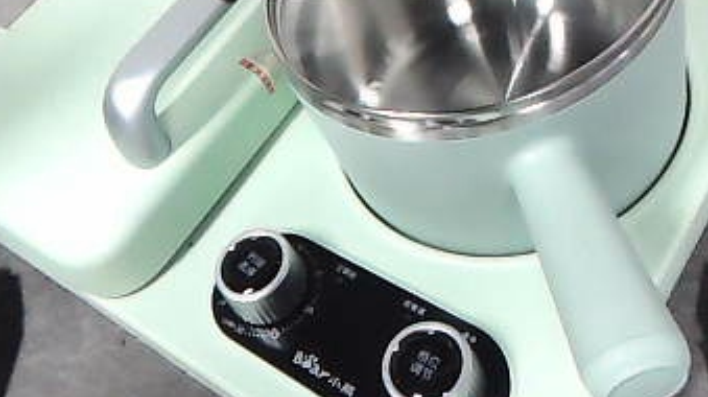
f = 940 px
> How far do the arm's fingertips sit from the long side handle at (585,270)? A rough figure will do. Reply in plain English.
About 18 cm from the long side handle at (585,270).
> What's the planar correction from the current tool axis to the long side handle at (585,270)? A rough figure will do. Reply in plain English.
To center the long side handle at (585,270) on the tool axis, the gripper moves 7 cm to the right and 9 cm down.
